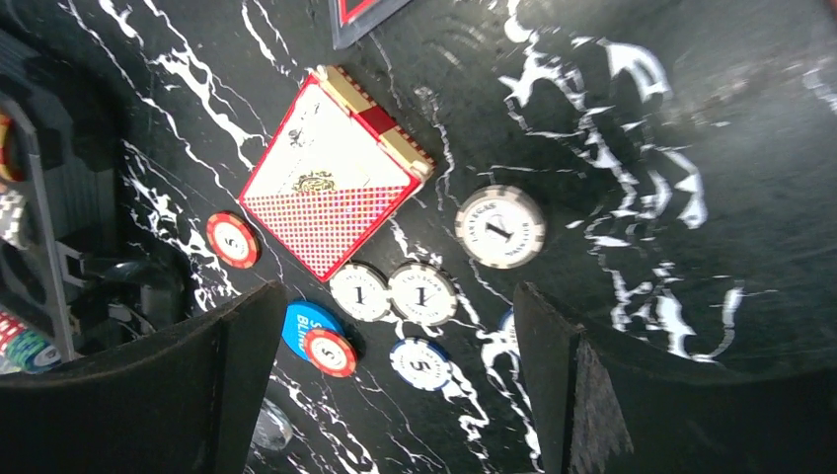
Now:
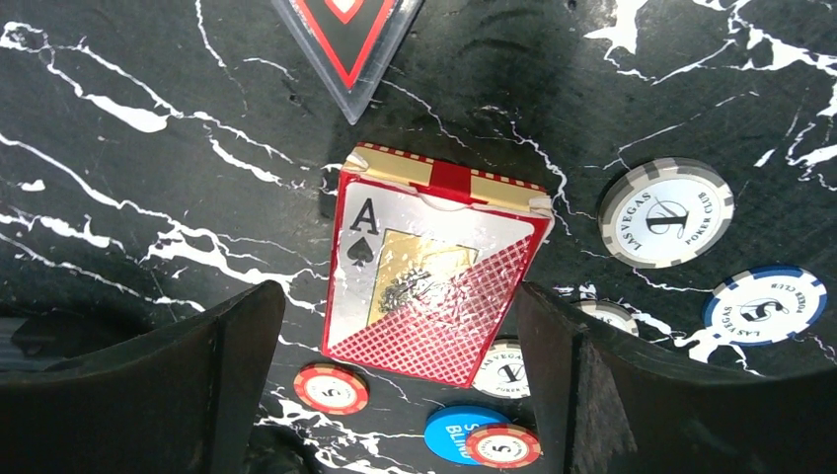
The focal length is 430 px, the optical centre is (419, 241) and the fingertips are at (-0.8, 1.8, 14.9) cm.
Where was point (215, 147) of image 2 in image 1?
[243, 12]
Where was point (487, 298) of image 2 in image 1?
[361, 218]
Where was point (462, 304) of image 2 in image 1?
[344, 213]
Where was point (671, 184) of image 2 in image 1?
[510, 205]
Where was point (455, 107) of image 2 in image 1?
[405, 77]
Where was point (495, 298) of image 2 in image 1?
[367, 221]
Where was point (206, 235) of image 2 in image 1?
[205, 71]
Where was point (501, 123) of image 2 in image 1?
[428, 106]
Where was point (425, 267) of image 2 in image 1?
[333, 172]
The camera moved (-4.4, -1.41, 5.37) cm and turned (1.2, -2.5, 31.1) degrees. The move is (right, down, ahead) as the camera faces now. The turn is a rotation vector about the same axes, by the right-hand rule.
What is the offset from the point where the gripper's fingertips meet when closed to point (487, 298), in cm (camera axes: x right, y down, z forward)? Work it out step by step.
In image 1: (361, 218)
Lens distortion: small
Corrected for the turn = (361, 218) rotated by (-1.2, 2.5, -31.1) degrees = (378, 255)
Parallax in x = 378 - 487 = -109 px
Pixels from centre = 378 - 419 = -41 px
Depth = (focal length · move right - pixels from centre · move ahead) / parallax = (430 · (-4.4) - (-41) · 5.37) / (-109) = (-1892 - (-220.17)) / (-109) = -1671.83 / (-109) = 15.3 cm
Right of the camera = (x - centre x) · depth / focal length = (487 - 419) · 15.3 / 430 = 2.4 cm
Down from the camera = (y - centre y) · depth / focal length = (298 - 241) · 15.3 / 430 = 2.0 cm
From the fingertips = (right, down, depth) - fingertips = (2.4, 2.0, 15.3) - (-0.8, 1.8, 14.9) = (3.2, 0.2, 0.4) cm
Between the fingers? maybe
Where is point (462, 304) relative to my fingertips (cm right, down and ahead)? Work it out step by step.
In image 1: (344, 213)
Lens distortion: small
Corrected for the turn = (344, 213) rotated by (-1.2, 2.5, -31.1) degrees = (361, 259)
Parallax in x = 361 - 462 = -101 px
Pixels from centre = 361 - 419 = -58 px
Depth = (focal length · move right - pixels from centre · move ahead) / parallax = (430 · (-4.4) - (-58) · 5.37) / (-101) = (-1892 - (-311.46)) / (-101) = -1580.54 / (-101) = 15.6 cm
Right of the camera = (x - centre x) · depth / focal length = (462 - 419) · 15.6 / 430 = 1.6 cm
Down from the camera = (y - centre y) · depth / focal length = (304 - 241) · 15.6 / 430 = 2.3 cm
From the fingertips = (right, down, depth) - fingertips = (1.6, 2.3, 15.6) - (-0.8, 1.8, 14.9) = (2.4, 0.5, 0.7) cm
Between the fingers? maybe
